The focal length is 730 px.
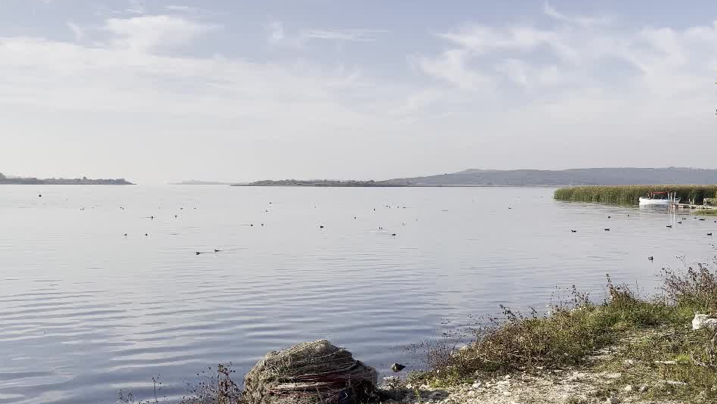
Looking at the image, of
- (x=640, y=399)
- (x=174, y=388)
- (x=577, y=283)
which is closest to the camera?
(x=640, y=399)

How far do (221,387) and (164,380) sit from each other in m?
2.75

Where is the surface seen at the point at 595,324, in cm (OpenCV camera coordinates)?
(513, 266, 1606)

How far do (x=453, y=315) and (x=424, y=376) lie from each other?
30.7 ft

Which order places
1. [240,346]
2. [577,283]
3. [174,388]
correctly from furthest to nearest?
[577,283]
[240,346]
[174,388]

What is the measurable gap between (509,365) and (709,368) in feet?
10.4

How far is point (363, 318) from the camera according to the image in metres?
22.2

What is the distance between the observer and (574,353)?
13429 millimetres

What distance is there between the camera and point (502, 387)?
1168cm

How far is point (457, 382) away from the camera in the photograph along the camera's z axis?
1260 centimetres

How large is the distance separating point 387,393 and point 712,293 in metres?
8.81

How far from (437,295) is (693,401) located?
670 inches

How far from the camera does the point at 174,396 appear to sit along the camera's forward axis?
47.0ft

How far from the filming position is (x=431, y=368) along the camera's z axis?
15.0 meters

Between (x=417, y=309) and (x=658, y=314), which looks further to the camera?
(x=417, y=309)

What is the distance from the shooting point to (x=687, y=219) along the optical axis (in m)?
72.6

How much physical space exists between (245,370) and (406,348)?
164 inches

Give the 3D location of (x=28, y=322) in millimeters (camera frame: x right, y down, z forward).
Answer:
(-10179, 3718, 22092)

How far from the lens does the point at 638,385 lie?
438 inches

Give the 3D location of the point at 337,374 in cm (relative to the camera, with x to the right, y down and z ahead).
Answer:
(-35, 278, 1181)

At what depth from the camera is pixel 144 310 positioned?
23915 mm

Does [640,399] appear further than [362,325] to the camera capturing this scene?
No

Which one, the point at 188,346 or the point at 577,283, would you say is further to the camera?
the point at 577,283
